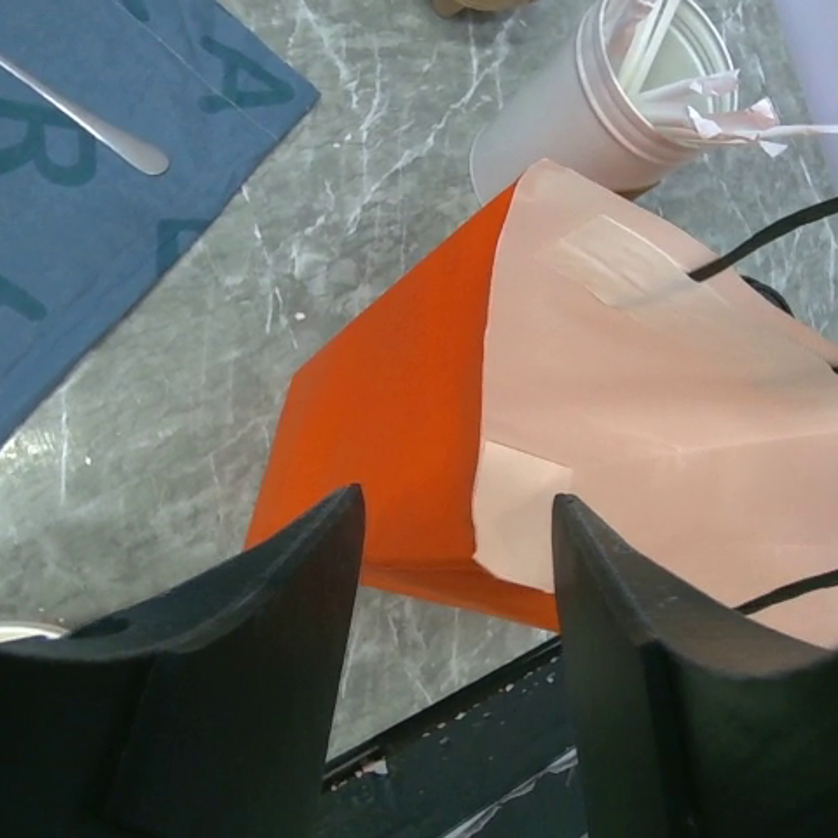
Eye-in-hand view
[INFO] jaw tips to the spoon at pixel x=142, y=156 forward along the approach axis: 0.281 metres
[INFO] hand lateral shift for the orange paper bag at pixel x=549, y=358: right: 0.023 metres
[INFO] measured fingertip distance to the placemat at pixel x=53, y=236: 0.328 metres
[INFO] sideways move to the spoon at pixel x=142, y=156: left: 0.193 metres
